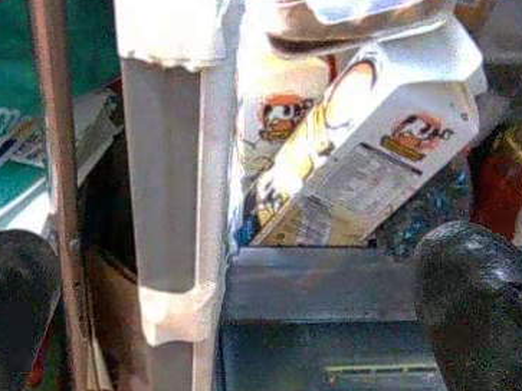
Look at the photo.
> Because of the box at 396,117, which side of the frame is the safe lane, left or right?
Left.
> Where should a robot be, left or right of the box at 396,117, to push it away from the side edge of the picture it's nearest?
Right.
